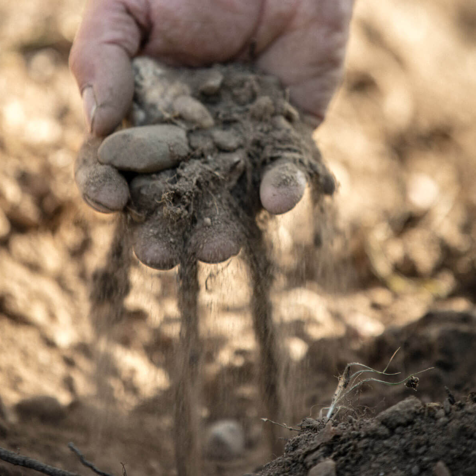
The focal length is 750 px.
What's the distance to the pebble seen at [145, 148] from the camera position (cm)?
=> 25.6 centimetres
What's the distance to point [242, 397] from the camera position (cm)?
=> 33.6 centimetres
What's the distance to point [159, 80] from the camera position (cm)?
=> 29.0 centimetres
